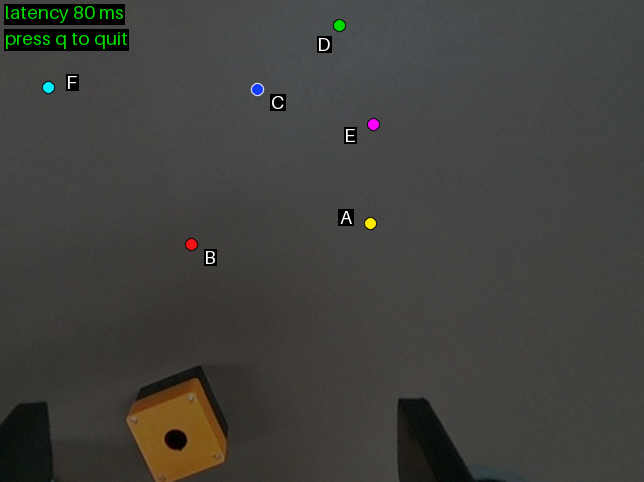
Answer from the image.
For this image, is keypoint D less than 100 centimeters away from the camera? yes
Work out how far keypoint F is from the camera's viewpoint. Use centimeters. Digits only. 54.7
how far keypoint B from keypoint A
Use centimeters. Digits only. 18.2
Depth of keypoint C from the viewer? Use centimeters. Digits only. 56.7
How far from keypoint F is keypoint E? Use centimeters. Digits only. 32.3
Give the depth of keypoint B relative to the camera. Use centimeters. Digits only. 59.3
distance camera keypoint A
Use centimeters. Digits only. 60.6
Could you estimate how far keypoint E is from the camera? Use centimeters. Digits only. 58.5
